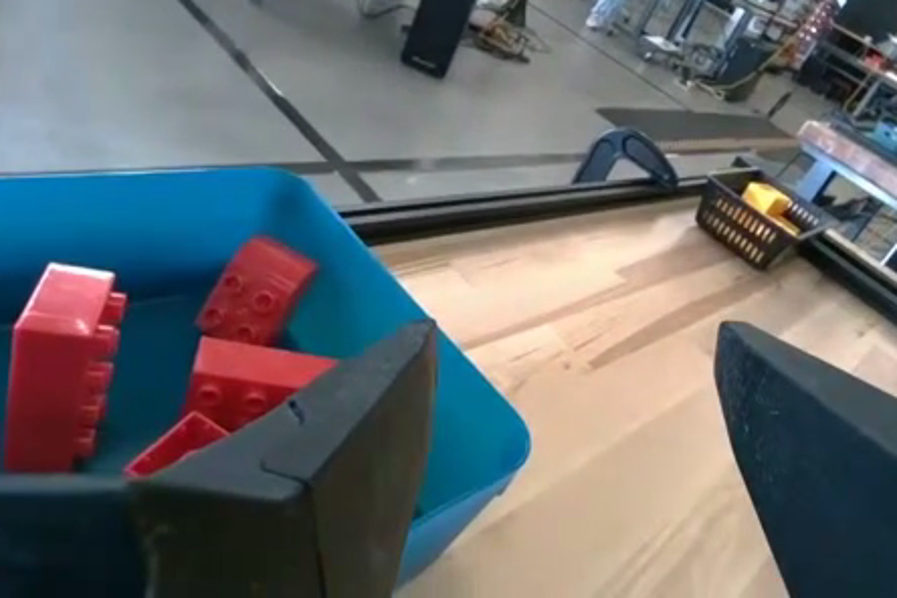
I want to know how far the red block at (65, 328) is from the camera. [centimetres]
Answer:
18.5
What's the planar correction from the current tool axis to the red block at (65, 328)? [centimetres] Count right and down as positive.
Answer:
-14.3, 3.1
